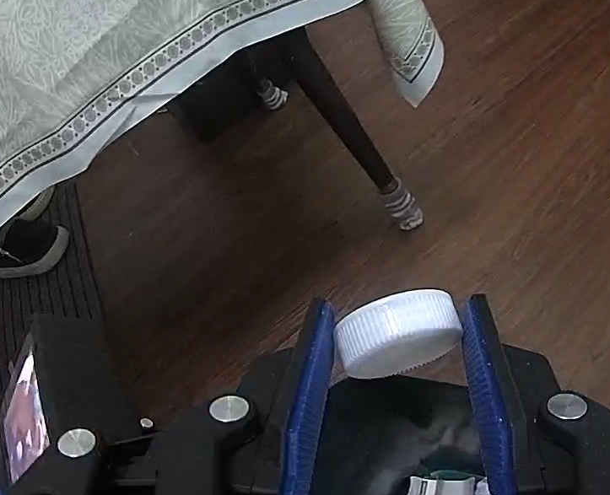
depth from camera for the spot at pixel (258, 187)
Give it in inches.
41in
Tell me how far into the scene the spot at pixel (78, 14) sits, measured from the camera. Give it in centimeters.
38cm
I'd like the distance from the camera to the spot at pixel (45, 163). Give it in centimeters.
44cm
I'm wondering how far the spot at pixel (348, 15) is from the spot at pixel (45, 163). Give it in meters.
1.17m
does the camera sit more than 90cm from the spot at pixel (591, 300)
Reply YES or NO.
NO
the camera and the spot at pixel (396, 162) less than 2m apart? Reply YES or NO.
YES
